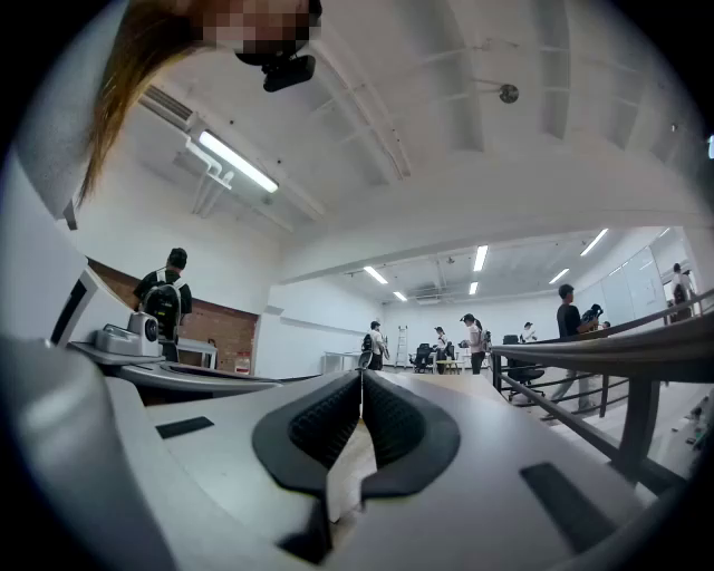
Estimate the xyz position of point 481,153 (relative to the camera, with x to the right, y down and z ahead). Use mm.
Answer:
(1859, -2057, 1860)

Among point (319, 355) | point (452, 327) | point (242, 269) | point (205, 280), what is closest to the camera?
point (205, 280)

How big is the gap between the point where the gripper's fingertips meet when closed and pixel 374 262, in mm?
2431

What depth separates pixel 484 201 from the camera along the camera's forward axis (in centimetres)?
171.5

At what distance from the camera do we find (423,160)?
229.1cm

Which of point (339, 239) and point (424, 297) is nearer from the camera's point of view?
point (339, 239)

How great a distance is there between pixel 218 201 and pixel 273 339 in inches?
121.00

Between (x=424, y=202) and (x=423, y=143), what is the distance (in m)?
1.006

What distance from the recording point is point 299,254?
10.822 feet

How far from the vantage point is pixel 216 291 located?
251.1 centimetres

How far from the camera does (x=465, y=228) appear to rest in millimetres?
1780

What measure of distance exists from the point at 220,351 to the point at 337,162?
3.942 metres

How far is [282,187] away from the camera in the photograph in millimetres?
2517

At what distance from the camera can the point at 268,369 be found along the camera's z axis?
125.15 inches

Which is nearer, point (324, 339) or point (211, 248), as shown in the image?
point (211, 248)

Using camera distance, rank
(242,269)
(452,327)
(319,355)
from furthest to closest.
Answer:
1. (452,327)
2. (319,355)
3. (242,269)

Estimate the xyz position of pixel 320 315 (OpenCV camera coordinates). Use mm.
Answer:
(-1119, 797, 4662)

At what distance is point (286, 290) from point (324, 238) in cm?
164.6

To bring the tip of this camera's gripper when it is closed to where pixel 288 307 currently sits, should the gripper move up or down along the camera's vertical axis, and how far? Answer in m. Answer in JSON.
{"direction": "down", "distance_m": 0.430}

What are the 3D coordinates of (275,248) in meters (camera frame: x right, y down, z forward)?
(-1.977, -0.898, 3.622)

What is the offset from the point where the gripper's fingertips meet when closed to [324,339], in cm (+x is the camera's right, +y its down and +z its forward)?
(-105.0, 148.4, 463.5)

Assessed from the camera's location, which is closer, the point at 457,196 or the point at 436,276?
the point at 457,196

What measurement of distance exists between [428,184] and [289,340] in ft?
13.839

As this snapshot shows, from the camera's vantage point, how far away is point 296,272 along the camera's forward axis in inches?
125.60

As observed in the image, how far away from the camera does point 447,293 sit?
6.052m

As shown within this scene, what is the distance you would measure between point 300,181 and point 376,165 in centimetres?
136.2

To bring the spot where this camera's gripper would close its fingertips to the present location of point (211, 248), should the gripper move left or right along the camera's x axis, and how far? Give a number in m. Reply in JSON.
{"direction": "left", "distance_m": 2.704}
